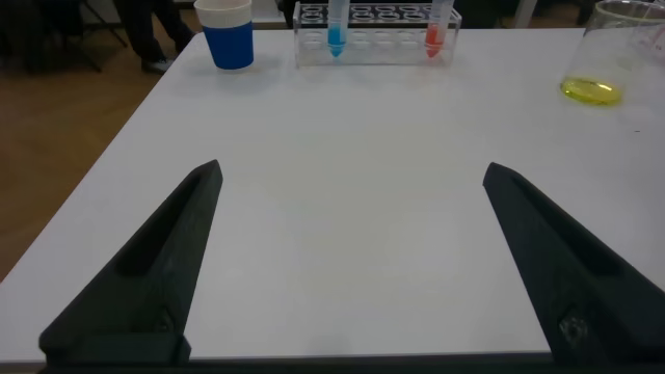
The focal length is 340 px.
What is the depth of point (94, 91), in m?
1.929
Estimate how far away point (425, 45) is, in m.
0.512
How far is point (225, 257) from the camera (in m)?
0.266
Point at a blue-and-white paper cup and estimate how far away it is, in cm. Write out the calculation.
Pixel: (224, 15)
Edge pixels: (205, 35), (252, 33)
Apparent size = √((252 - 205)² + (35 - 33)²) = 47 px
Physical size ≈ 6.3 cm
Depth = focal length × physical size / apparent size = 340 × 6.3 / 47 = 45.6 cm
